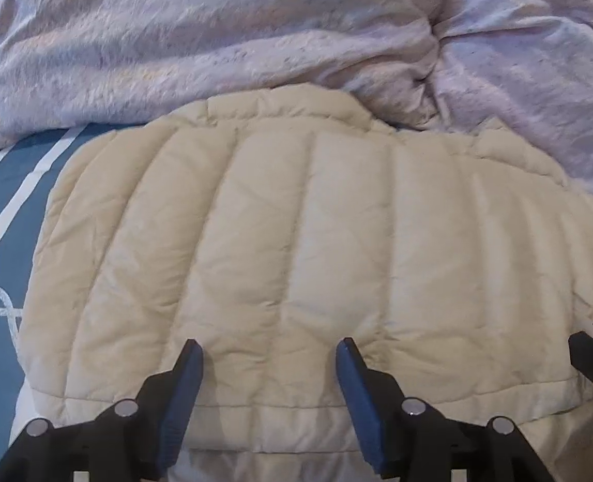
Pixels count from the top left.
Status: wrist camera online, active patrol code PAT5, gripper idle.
[request] Who's farther from the camera here, the spot at (75,367) or the spot at (343,131)?
[reply] spot at (343,131)
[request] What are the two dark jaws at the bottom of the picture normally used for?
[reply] They are used for gripping and picking things up.
[request] Find the distance between the heaped lilac duvet at (221,25) and the camera. I need it in cm. No need to be exact. Leave out the unit.
[reply] 25
[request] How much distance separates the camera from the spot at (525,389), in cm? No need to be exact. Leave out the unit.
[reply] 11
[request] Let me know whether the jacket at (324,253) is farther from the camera than 20 cm. True or false?
[reply] False.
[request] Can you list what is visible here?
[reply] There is a cream quilted padded item, a rumpled pale lilac-grey fabric, a blue fabric with white lines, and a dark two-fingered gripper.
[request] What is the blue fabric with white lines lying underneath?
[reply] The cream quilted item
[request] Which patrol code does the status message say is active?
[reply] PAT5
